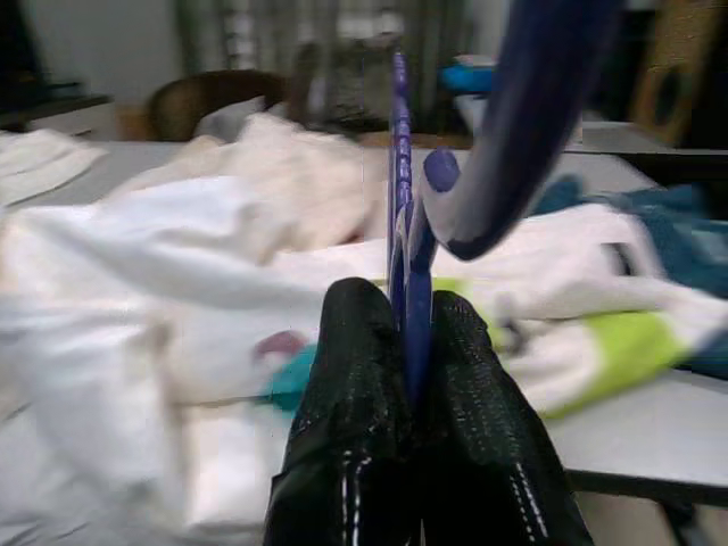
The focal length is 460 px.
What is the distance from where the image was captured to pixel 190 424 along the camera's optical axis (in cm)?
21.0

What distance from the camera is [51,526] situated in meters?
0.19

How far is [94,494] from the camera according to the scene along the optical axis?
7.41 inches

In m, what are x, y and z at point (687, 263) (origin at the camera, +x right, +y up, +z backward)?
(0.263, 0.005, -0.377)

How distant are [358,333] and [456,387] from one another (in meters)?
0.02

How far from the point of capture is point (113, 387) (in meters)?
0.19

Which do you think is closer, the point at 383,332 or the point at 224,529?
the point at 383,332

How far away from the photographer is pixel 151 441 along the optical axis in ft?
0.60

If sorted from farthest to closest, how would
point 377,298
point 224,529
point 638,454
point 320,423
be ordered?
point 638,454
point 224,529
point 377,298
point 320,423

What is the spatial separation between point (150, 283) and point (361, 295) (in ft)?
0.58

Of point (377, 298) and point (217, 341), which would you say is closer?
point (377, 298)

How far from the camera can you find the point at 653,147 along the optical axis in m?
0.84

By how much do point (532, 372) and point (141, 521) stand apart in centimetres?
20.8

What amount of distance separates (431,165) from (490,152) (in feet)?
0.06

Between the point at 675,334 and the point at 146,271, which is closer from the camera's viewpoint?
the point at 146,271

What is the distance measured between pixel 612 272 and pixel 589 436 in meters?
0.12

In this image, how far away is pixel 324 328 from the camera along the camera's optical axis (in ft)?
0.25

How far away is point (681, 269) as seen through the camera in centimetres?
37.2

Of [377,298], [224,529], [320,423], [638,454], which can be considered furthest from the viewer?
[638,454]

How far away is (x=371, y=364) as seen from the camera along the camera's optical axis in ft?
0.21

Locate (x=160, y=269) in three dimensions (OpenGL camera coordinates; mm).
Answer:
(-101, 0, -220)

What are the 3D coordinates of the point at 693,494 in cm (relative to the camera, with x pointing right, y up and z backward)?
(16.4, -11.4, -23.3)

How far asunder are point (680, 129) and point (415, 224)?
3.105 feet
